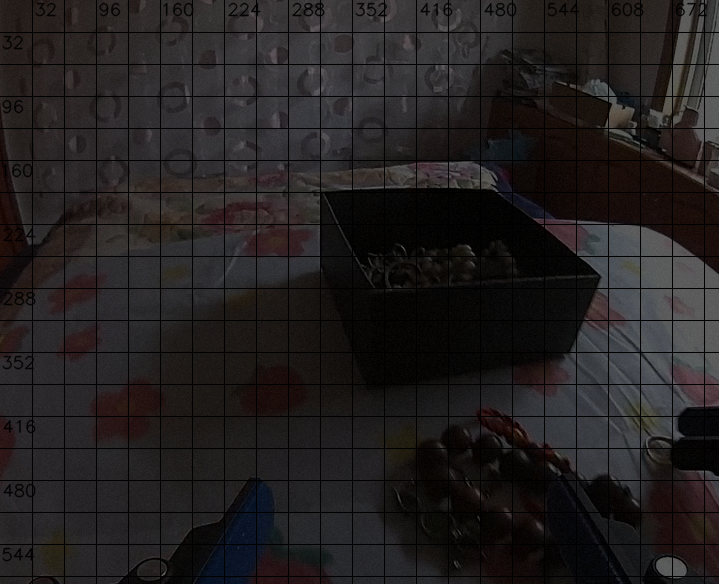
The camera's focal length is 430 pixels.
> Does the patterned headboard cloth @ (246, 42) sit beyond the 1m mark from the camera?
yes
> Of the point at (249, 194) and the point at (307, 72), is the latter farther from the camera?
yes
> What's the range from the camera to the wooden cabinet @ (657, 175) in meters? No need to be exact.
~1.2m
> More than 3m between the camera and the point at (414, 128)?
no
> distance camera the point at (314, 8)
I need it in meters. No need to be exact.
~1.6m
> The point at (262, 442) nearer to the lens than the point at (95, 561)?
no
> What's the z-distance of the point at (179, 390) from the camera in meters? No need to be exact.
~0.2m
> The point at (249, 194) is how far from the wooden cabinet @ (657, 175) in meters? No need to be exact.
~1.4m
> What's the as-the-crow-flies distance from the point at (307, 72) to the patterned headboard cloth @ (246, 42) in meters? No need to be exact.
~0.3m
